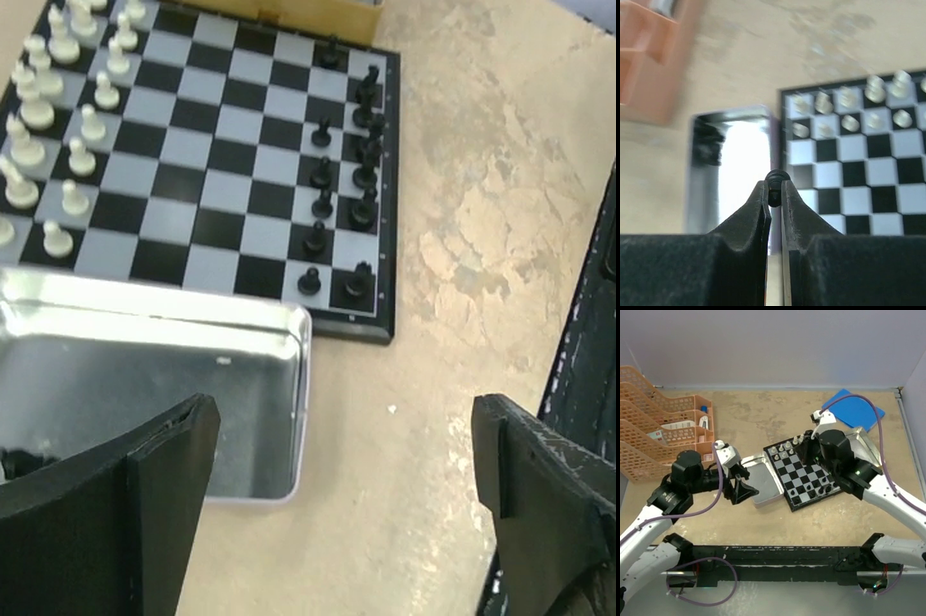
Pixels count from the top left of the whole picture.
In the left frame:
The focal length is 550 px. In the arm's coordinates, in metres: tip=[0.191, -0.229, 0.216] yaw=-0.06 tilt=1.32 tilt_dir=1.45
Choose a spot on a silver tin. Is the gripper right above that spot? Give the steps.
Silver tin: pixel (85, 372)
Where the gripper would land: (285, 513)
Error right in the image ≈ -0.125 m
Error up in the image ≈ 0.075 m
Image right, in the arm's axes = (cos(yaw), sin(yaw)) = (cos(-0.06), sin(-0.06)) = (0.998, -0.060)
Image up, in the arm's axes = (-sin(yaw), cos(yaw)) = (0.060, 0.998)
Move = error right × image right + error up × image up = -0.125 × (0.998, -0.060) + 0.075 × (0.060, 0.998) = (-0.120, 0.082) m
Target = tip + move = (0.191, -0.229) + (-0.120, 0.082) = (0.071, -0.147) m
Length of the move = √((-0.120)² + 0.082²) = 0.145 m
Lined up (within 0.02 m)? 0.145 ≥ 0.02, so no
